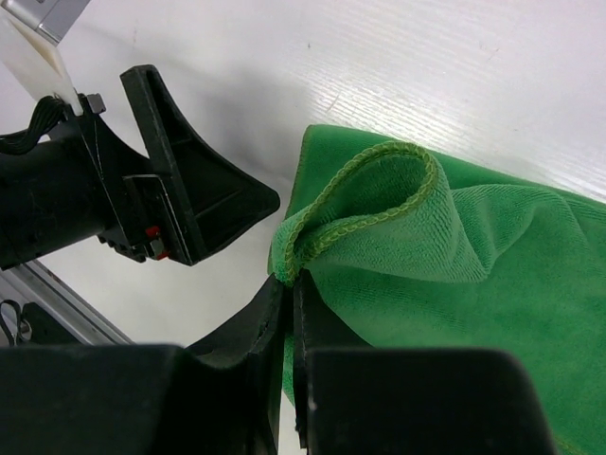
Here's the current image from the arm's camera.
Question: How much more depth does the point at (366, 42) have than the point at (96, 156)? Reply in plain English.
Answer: Along the optical axis, the point at (366, 42) is offset behind the point at (96, 156) by 7.6 centimeters.

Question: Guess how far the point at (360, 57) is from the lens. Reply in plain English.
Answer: The distance between the lens and the point at (360, 57) is 26.6 centimeters.

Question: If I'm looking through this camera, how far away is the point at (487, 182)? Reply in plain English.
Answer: The picture puts the point at (487, 182) at a depth of 23.4 centimeters.

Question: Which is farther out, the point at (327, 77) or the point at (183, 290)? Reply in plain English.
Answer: Depth comparison of the point at (327, 77) and the point at (183, 290): the farther is the point at (183, 290).

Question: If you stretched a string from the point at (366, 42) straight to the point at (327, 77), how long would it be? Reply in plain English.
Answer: The direct distance between the point at (366, 42) and the point at (327, 77) works out to 3.6 centimeters.

